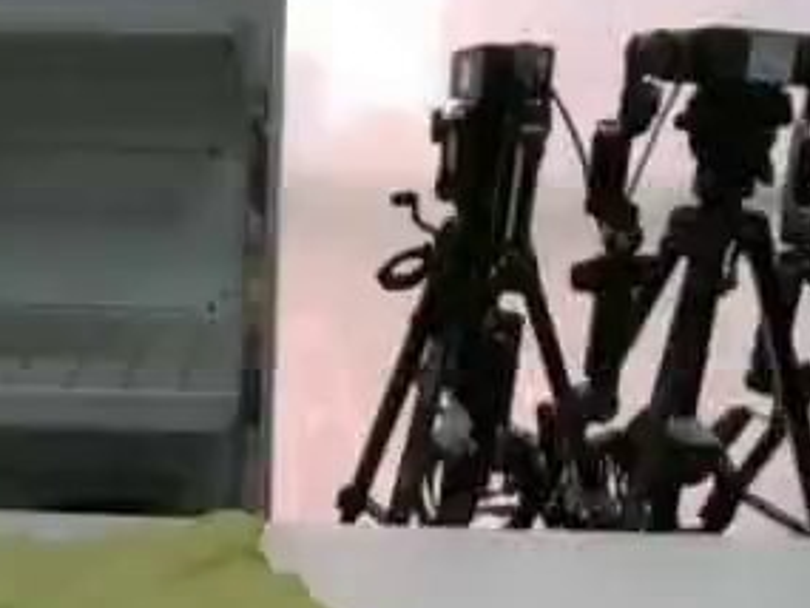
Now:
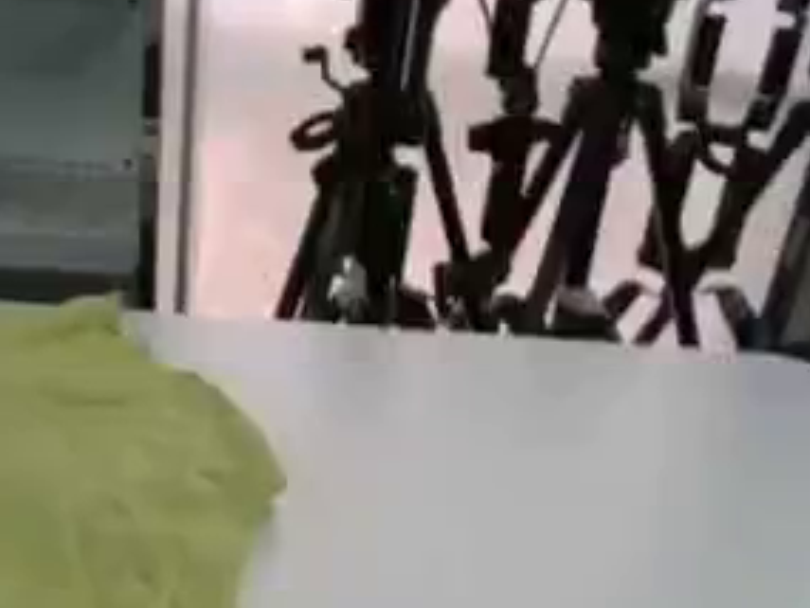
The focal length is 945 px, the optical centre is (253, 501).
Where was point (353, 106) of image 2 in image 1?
[451, 253]
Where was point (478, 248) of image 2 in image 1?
[580, 383]
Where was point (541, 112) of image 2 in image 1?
[644, 248]
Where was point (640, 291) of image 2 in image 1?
[750, 416]
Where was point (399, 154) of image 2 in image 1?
[504, 302]
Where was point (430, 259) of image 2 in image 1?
[533, 399]
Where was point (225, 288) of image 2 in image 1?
[324, 429]
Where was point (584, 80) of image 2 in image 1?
[683, 210]
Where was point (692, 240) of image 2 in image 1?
[802, 361]
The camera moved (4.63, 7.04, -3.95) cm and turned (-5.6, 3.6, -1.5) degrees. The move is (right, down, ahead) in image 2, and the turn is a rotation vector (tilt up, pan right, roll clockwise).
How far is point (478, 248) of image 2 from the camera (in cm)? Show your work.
In image 1: (580, 383)
Lens distortion: small
Corrected for the turn = (580, 383) rotated by (5.6, -3.6, 1.5) degrees = (524, 299)
Parallax in y = 299 - 248 = 51 px
Pixels from centre = 299 - 501 = -202 px
Depth = (focal length * move down - pixels from centre * move ahead) / parallax = (945 * 7.04 - (-202) * (-3.95)) / 51 = (6652.8 - 797.9) / 51 = 5854.9 / 51 = 114.8 cm
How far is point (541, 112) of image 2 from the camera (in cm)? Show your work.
In image 1: (644, 248)
Lens distortion: small
Corrected for the turn = (644, 248) rotated by (5.6, -3.6, 1.5) degrees = (595, 163)
Parallax in x = 595 - 541 = 54 px
Pixels from centre = 595 - 253 = 342 px
Depth = (focal length * move right - pixels from centre * move ahead) / parallax = (945 * 4.63 - 342 * (-3.95)) / 54 = (4375.35 - (-1350.9)) / 54 = 5726.25 / 54 = 106.0 cm
